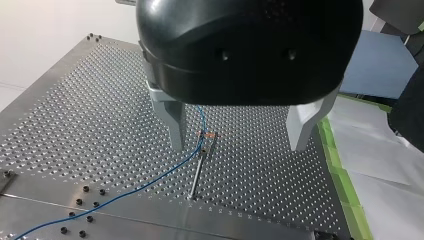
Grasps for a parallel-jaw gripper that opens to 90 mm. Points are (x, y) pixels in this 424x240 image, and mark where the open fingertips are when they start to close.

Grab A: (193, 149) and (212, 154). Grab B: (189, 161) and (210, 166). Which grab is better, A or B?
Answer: B

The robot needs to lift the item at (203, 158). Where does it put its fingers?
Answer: [[192, 158], [208, 166]]

